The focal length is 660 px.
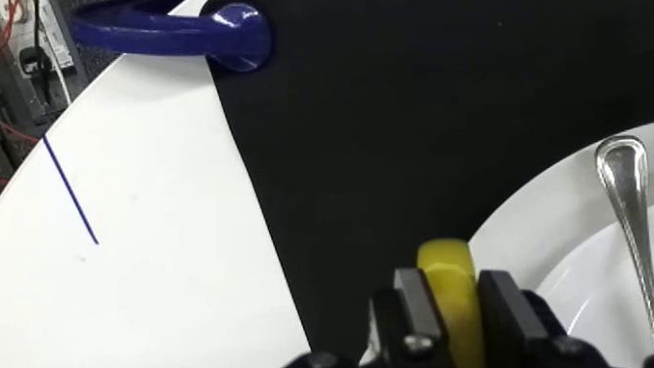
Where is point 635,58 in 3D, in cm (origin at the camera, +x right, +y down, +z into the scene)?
(12.9, -5.2, 28.2)

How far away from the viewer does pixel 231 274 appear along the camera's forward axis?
1.187 ft

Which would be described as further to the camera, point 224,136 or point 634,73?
point 224,136

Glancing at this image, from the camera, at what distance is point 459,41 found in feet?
0.967

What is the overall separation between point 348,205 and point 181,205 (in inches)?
3.59

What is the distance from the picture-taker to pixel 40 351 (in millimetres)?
412

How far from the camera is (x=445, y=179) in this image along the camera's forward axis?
1.039ft

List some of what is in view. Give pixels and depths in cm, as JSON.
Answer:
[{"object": "black rectangular mat", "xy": [489, 32], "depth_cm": 29.1}]

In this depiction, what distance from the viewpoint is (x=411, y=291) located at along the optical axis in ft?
0.490

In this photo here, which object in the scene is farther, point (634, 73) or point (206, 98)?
point (206, 98)

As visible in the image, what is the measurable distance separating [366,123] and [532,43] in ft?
0.266

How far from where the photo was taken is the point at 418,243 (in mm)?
331

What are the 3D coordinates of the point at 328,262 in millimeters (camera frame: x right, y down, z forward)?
(1, 41, 346)

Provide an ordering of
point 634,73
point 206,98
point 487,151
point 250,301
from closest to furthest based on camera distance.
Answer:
1. point 634,73
2. point 487,151
3. point 206,98
4. point 250,301

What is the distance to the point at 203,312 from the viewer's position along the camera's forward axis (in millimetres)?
375

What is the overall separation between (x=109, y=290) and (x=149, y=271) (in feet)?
0.103

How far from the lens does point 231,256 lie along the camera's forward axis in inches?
14.09

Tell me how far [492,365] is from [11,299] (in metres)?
0.344
